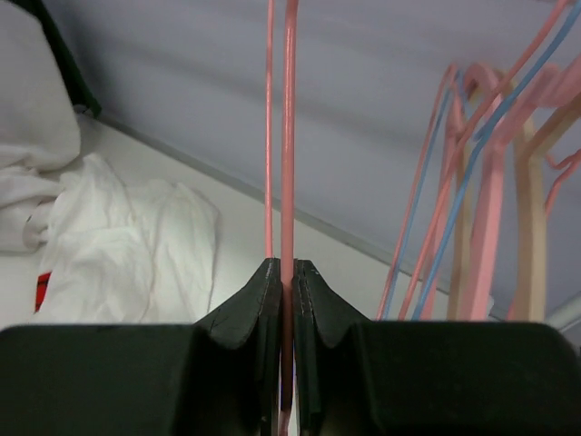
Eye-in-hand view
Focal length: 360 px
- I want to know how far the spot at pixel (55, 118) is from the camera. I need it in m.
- 0.680 metres
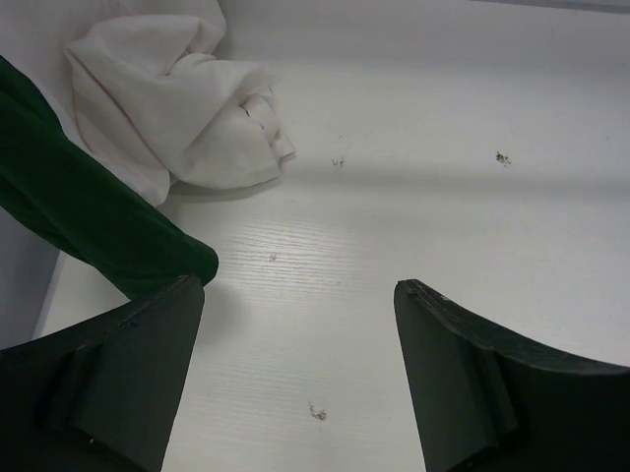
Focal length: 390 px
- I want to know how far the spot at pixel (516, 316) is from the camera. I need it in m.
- 0.395 metres
